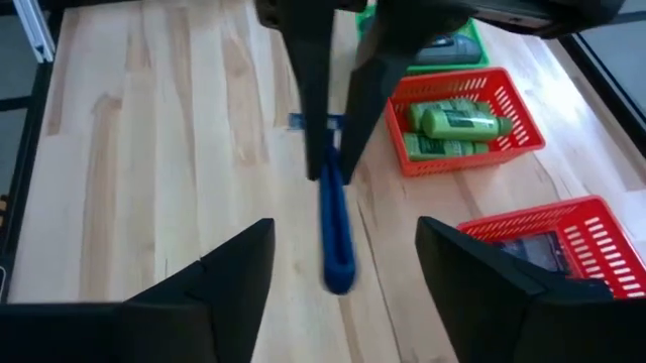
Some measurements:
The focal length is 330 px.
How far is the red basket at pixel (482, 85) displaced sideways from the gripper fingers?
Right by 187 millimetres.

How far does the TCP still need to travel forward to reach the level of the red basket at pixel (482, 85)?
322 millimetres.

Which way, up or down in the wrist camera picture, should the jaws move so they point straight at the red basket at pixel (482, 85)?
Up.

